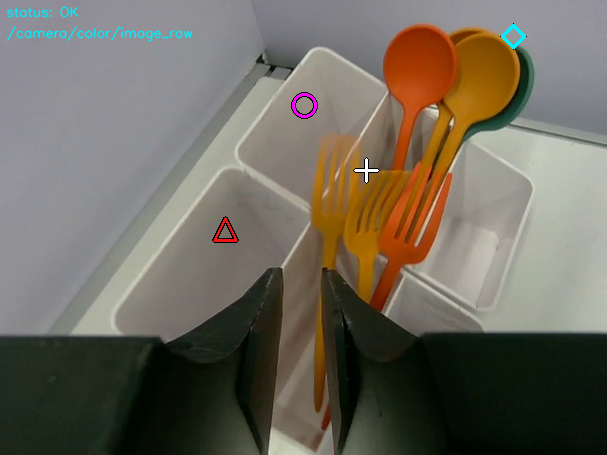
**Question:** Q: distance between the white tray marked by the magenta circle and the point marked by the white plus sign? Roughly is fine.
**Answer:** 0.06 m

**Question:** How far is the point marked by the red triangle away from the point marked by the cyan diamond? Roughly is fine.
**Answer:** 0.30 m

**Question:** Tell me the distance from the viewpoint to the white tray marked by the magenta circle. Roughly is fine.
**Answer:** 0.23 m

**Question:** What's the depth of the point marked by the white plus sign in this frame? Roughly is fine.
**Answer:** 0.22 m

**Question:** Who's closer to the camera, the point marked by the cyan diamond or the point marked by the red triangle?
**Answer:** The point marked by the red triangle

